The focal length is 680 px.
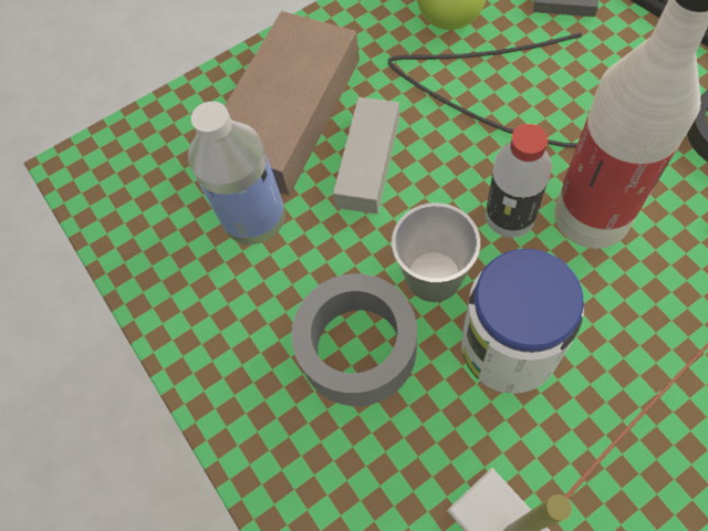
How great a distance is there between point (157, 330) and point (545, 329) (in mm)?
369

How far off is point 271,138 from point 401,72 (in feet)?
0.590

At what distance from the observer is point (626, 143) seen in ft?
1.679

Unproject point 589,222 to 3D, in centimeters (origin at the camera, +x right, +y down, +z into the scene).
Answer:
(21.8, -3.9, 62.5)

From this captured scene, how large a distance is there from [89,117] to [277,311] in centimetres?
120.3

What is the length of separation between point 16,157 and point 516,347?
1469 mm

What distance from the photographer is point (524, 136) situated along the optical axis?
0.569 meters

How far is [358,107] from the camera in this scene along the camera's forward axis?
0.722m

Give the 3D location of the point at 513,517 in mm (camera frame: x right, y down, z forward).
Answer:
(130, 205, 552)

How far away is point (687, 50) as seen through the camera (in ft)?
1.465

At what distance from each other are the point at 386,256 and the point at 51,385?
970 millimetres

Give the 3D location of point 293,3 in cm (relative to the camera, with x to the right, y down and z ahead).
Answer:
(-15.3, -67.0, 176.3)

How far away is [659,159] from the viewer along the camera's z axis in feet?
1.729

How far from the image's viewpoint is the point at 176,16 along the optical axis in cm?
177.6

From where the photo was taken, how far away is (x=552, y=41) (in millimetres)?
771

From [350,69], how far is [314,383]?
36.5 cm

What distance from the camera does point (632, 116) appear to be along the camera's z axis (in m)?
0.492

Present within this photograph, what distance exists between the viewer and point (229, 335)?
657 millimetres
